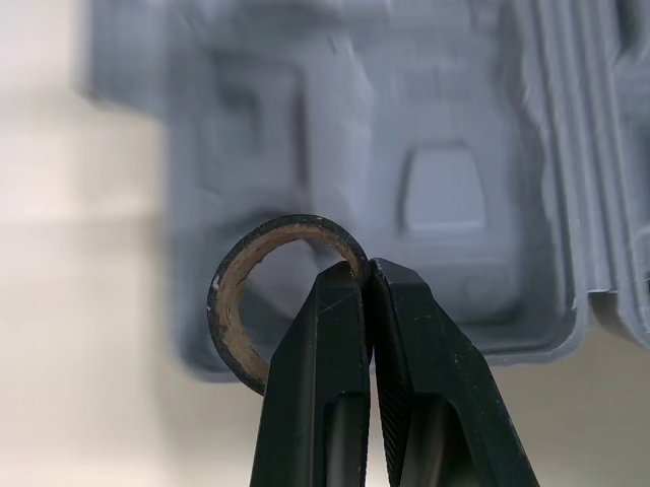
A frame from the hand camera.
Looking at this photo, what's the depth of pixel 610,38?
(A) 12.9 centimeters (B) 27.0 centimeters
A
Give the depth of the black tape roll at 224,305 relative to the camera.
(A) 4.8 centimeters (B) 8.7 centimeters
B
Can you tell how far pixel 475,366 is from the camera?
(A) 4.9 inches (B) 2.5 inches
B
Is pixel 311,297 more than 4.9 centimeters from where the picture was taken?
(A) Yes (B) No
A
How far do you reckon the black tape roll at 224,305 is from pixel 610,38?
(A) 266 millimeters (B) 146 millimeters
B
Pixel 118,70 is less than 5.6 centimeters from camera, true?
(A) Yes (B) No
B
